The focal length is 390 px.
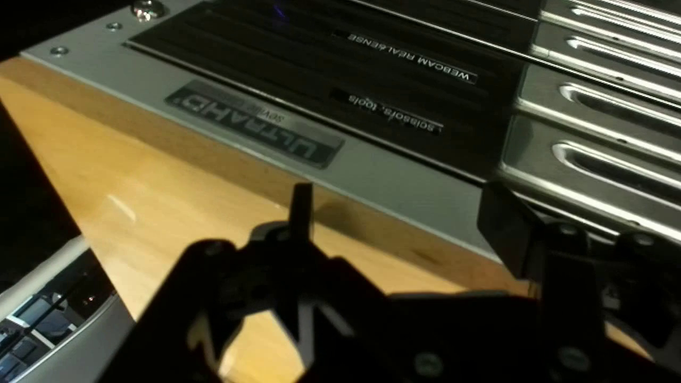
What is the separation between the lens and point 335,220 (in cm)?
18.7

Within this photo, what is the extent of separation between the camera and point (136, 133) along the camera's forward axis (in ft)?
0.680

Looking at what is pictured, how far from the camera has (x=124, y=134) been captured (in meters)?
0.207

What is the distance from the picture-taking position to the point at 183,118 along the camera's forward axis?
21.5cm

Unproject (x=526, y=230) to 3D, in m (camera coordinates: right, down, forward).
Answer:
(0.063, 0.013, 0.132)

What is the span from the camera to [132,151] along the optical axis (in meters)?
0.213

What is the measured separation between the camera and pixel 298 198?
146 mm

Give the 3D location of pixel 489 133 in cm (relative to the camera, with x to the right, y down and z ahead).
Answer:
(8.5, -3.4, 22.5)

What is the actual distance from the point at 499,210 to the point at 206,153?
0.468 feet

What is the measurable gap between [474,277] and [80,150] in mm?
234

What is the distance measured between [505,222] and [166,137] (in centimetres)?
17.0

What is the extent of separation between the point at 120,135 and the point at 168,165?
0.104 feet

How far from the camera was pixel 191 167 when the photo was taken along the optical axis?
7.82 inches

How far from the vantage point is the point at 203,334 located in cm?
9.3

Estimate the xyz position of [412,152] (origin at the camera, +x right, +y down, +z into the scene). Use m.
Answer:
(0.038, -0.022, 0.211)

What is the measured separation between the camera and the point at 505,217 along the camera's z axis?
5.68 inches

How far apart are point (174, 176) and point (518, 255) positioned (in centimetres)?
17.1

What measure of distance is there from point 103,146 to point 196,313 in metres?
0.176
